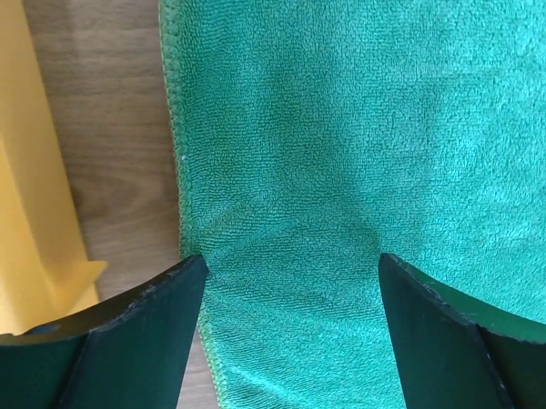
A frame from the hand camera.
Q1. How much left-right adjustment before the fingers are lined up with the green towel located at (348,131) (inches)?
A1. Probably 0.9 inches to the right.

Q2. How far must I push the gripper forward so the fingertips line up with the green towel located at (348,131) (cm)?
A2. 3.2 centimeters from the fingertips.

